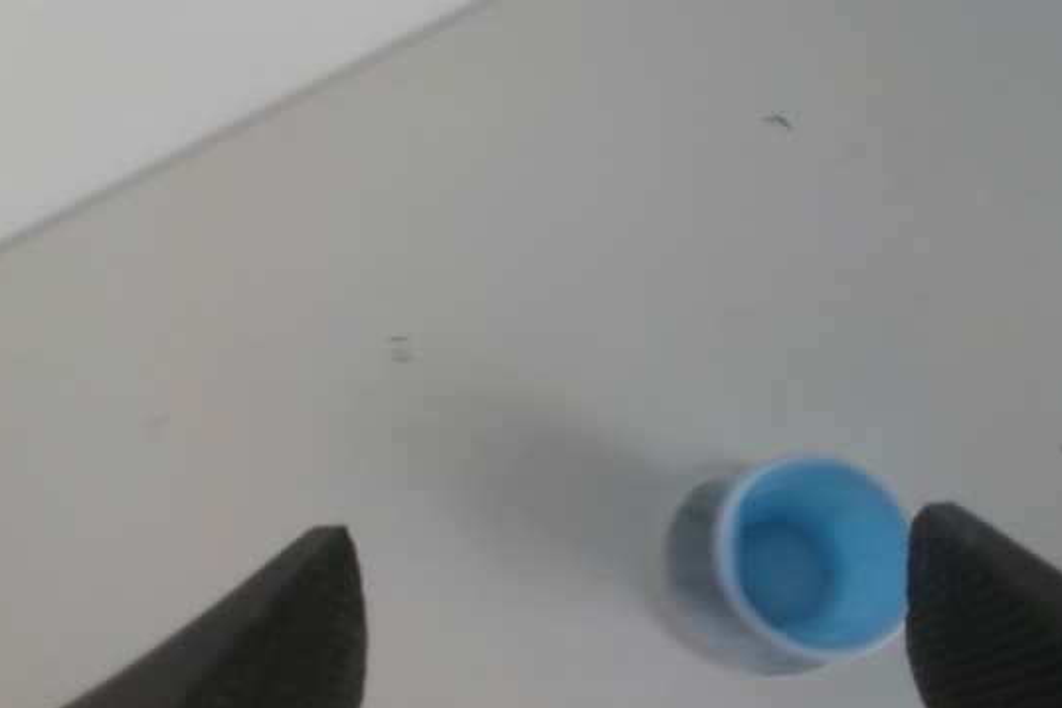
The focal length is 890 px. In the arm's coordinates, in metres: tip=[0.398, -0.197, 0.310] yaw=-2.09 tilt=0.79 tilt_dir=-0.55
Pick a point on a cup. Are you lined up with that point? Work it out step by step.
Cup: at (817, 564)
Spot straight below the gripper: (622, 692)
Offset right in the image ≈ 0.085 m
Offset up in the image ≈ 0.047 m
Image right, in the arm's axes = (cos(yaw), sin(yaw)) = (cos(-2.09), sin(-2.09)) = (-0.496, -0.868)
Image up, in the arm's axes = (-sin(yaw), cos(yaw)) = (0.868, -0.496)
Move = offset right * image right + offset up * image up = 0.085 * (-0.496, -0.868) + 0.047 * (0.868, -0.496) = (-0.001, -0.097) m
New position = tip + move = (0.398, -0.197) + (-0.001, -0.097) = (0.397, -0.294) m
Length of the move = sqrt((-0.001)^2 + (-0.097)^2) = 0.097 m
Lined up (within 0.02 m)? 0.097 >= 0.02, so no
